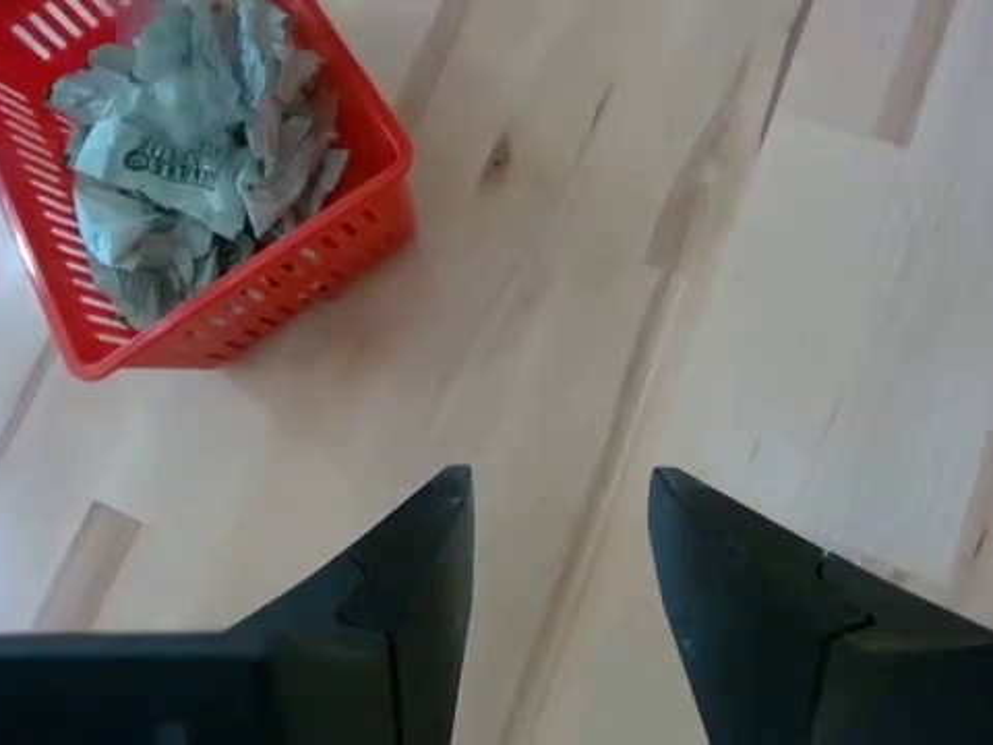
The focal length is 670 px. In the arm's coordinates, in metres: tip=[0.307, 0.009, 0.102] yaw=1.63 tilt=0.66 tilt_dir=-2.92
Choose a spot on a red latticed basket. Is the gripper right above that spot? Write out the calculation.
Red latticed basket: at (174, 176)
Where the gripper would land: (579, 539)
Offset right in the image ≈ -0.126 m
Offset up in the image ≈ 0.115 m
Image right, in the arm's axes = (cos(yaw), sin(yaw)) = (cos(1.63), sin(1.63)) = (-0.059, 0.998)
Image up, in the arm's axes = (-sin(yaw), cos(yaw)) = (-0.998, -0.059)
Move = offset right × image right + offset up × image up = -0.126 × (-0.059, 0.998) + 0.115 × (-0.998, -0.059) = (-0.107, -0.133) m
Target = tip + move = (0.307, 0.009) + (-0.107, -0.133) = (0.200, -0.124) m
Distance to move = √((-0.107)² + (-0.133)²) = 0.171 m
Lined up (within 0.02 m)? 0.171 ≥ 0.02, so no
